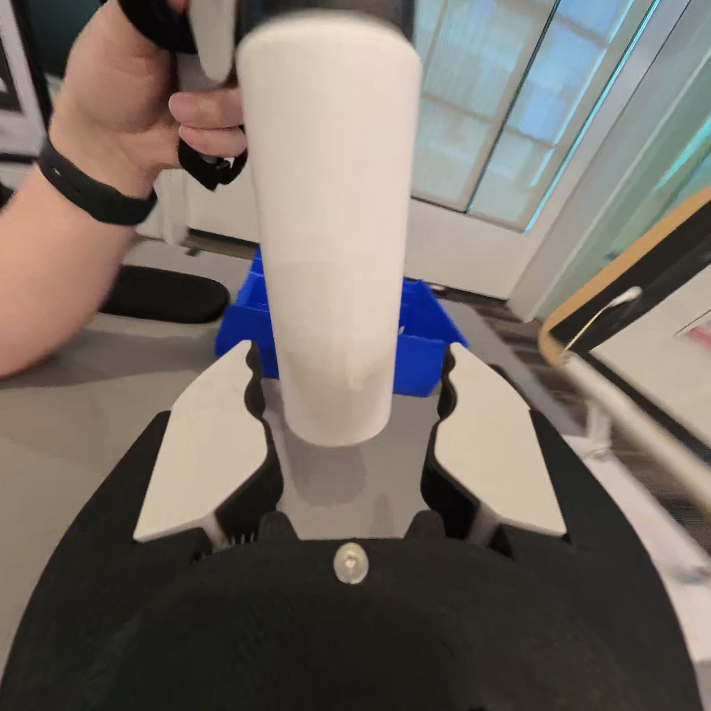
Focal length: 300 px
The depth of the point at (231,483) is 6.7 cm.
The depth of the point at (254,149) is 11.5 cm.
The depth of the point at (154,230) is 234.5 cm.
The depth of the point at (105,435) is 26.6 cm.
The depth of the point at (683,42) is 214.1 cm.
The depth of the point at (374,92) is 10.0 cm.
